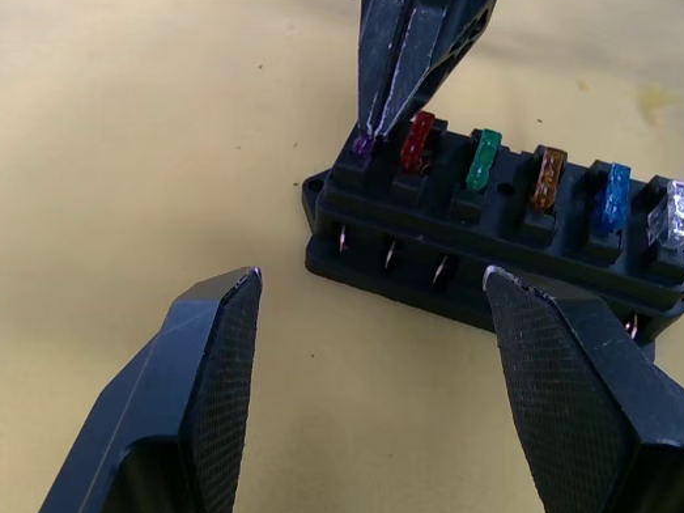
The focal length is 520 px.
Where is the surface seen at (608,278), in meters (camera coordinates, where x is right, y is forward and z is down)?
(0.065, 0.128, 0.005)

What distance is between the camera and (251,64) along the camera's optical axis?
19.5cm

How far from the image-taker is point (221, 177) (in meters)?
0.164

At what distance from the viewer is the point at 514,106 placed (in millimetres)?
197

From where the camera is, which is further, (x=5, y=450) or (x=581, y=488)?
(x=5, y=450)

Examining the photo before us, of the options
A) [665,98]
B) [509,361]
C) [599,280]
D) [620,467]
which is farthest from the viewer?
[665,98]

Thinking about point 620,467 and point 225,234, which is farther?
point 225,234

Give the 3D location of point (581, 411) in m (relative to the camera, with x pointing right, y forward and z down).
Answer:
(0.030, 0.066, 0.020)

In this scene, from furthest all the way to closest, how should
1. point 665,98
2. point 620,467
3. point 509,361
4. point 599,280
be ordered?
point 665,98, point 599,280, point 509,361, point 620,467

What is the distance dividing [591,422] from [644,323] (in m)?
0.084

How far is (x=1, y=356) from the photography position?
124mm

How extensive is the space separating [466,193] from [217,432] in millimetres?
85

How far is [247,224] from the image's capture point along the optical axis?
0.156 meters

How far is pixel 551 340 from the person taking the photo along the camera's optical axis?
7.4cm

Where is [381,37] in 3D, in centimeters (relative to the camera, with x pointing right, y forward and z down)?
(0.9, 12.4, -5.3)

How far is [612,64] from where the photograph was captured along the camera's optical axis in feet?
0.724

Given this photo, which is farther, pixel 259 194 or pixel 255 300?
pixel 259 194

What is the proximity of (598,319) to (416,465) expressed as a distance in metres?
0.063

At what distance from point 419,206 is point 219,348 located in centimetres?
7.5

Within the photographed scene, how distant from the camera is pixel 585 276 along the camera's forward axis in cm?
12.9

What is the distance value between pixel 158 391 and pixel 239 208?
0.102 meters

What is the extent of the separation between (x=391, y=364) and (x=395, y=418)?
1.5cm

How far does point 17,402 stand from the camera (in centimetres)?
11.8
